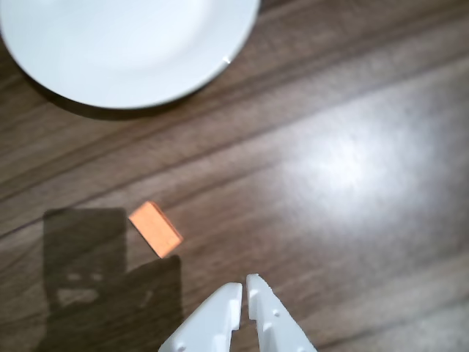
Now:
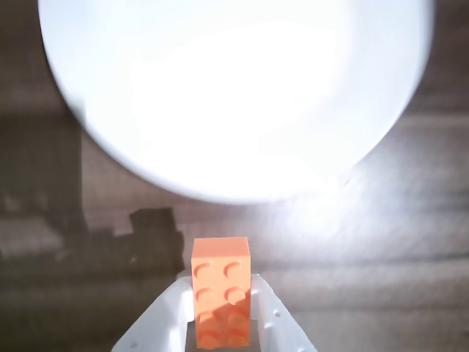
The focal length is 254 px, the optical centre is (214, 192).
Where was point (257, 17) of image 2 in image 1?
out of view
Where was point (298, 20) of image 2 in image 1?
out of view
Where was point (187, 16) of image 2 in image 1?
out of view
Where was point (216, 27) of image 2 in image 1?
out of view
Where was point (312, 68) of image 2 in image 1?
out of view
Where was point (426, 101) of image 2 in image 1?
out of view
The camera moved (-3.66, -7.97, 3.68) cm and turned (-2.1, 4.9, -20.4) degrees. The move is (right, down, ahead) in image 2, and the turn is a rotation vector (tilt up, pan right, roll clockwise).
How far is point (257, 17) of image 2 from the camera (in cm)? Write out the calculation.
In image 1: out of view, so can't triangulate
Depth ≈ 12.8 cm
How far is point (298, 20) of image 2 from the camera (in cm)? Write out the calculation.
In image 1: out of view, so can't triangulate
Depth ≈ 13.0 cm
